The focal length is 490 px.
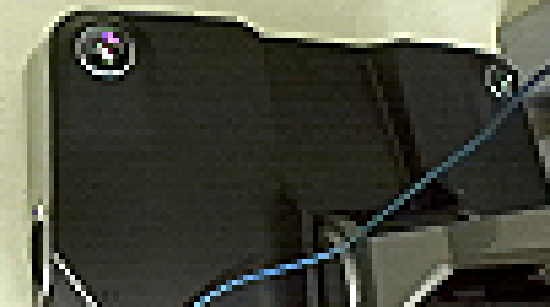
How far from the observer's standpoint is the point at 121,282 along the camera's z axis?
0.43m

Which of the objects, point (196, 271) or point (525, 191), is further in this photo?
point (525, 191)

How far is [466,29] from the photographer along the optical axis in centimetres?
112.0

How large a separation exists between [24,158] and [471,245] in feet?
2.03

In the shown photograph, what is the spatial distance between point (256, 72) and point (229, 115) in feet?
0.21

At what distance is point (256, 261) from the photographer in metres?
0.47

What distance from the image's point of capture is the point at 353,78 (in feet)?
2.17

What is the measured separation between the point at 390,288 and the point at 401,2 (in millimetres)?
820

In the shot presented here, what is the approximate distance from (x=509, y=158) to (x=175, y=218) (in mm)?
469

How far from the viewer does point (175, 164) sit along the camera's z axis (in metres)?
0.48

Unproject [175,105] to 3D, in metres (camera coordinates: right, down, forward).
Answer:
(-0.101, -0.049, 0.500)

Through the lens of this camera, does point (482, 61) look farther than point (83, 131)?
Yes

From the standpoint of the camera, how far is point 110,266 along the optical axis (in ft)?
1.42

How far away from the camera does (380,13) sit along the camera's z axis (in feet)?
3.37

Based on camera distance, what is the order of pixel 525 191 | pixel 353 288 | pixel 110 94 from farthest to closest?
pixel 525 191
pixel 110 94
pixel 353 288

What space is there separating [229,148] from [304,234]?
11.9 centimetres

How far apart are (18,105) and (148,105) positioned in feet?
1.09

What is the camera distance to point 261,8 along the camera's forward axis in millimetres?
921

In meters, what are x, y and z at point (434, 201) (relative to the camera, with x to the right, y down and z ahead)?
(0.194, 0.059, 0.590)

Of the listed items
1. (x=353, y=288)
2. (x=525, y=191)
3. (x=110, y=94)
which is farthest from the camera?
(x=525, y=191)

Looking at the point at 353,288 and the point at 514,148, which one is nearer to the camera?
the point at 353,288

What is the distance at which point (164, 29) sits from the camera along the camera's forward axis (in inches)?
20.48

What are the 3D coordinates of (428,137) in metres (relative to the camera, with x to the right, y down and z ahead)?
(0.196, -0.021, 0.618)
